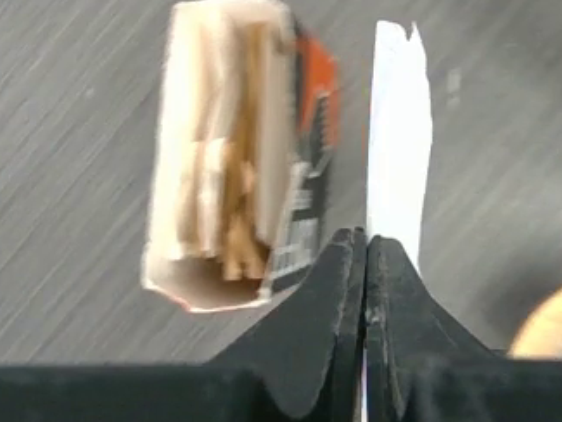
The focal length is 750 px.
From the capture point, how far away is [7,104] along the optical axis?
0.508 meters

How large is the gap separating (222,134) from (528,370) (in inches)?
13.23

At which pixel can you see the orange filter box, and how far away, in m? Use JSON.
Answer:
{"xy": [222, 153], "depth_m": 0.362}

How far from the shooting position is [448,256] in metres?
0.446

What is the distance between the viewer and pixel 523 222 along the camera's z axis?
436mm

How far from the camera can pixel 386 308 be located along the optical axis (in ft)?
0.331

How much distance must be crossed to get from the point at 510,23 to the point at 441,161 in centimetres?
9.4

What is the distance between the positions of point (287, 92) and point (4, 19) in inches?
10.37

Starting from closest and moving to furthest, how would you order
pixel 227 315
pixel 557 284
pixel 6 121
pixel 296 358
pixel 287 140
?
pixel 296 358 → pixel 287 140 → pixel 557 284 → pixel 227 315 → pixel 6 121

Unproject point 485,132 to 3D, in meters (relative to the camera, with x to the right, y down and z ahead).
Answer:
(0.124, -0.048, 0.440)

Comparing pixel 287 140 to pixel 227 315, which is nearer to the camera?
pixel 287 140

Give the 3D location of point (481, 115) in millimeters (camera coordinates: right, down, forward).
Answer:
(122, -58, 440)

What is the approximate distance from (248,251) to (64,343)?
0.201 metres

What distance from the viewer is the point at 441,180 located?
1.465 ft

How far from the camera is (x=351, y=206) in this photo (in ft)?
1.507

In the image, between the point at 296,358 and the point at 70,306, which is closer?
the point at 296,358

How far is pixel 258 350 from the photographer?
89 mm

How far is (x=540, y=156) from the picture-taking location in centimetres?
43.3

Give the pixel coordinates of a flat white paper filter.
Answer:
(398, 128)
